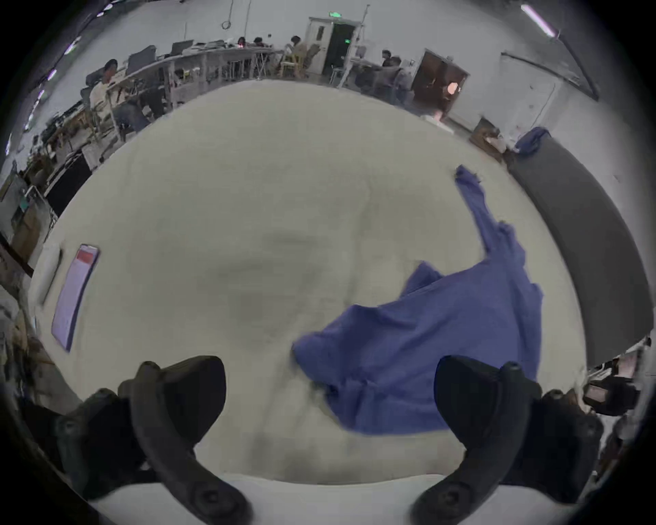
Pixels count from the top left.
**Question:** The spot at pixel (250, 240) vs the spot at pixel (264, 179), which is nearer the lens?
**Answer:** spot at pixel (250, 240)

**Question:** Tell me which of the spot at pixel (341, 383) and the spot at pixel (277, 304) sits nearer to the lens.
**Answer:** spot at pixel (341, 383)

**Question:** what is distance of the spot at pixel (273, 289) to the camera
(in mm) Digits only.
**Answer:** 192

**Question:** Which of the spot at pixel (190, 168) and the spot at pixel (190, 293) is at the front, depth-wise?
**Answer:** spot at pixel (190, 293)

**Question:** Estimate the distance that separates the spot at pixel (190, 293) and the spot at pixel (277, 304). (in mm) Digits only.
**Answer:** 96

